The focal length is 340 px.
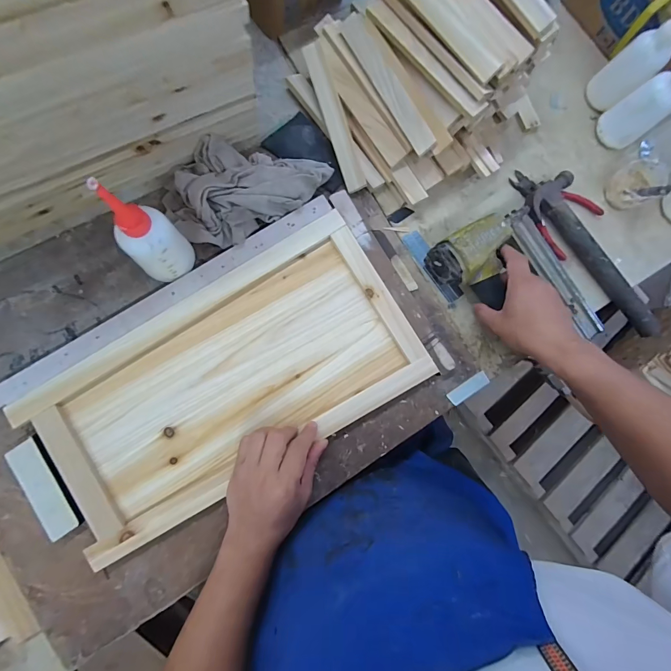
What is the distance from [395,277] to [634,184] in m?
0.42

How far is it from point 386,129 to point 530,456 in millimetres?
1071

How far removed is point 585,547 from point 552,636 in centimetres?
121.2

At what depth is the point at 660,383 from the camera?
971mm

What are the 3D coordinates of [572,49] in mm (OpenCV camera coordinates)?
(385, -464, 551)

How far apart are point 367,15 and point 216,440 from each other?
1.879ft

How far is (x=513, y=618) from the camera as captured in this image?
21.8cm

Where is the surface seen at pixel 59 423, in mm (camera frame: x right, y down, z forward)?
(-312, 100, 384)

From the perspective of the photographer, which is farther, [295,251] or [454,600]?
[295,251]

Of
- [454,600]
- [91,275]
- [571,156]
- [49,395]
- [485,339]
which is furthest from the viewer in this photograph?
[571,156]

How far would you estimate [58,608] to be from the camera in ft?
1.23

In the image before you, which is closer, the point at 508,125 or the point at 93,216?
the point at 93,216

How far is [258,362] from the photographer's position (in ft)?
1.41

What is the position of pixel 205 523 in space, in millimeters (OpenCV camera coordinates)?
(-156, 225, 407)

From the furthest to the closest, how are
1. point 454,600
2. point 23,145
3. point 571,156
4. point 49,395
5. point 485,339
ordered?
point 571,156 → point 485,339 → point 49,395 → point 23,145 → point 454,600

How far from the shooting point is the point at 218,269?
43.0cm

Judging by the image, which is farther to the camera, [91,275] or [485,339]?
[485,339]

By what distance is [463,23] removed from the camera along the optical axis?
40.2cm

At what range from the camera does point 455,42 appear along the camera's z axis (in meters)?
0.41

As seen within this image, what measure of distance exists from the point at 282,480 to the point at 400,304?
25.8 centimetres

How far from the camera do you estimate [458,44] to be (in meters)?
0.41

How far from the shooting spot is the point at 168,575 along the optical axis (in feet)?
1.26

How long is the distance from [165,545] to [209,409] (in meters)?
0.16
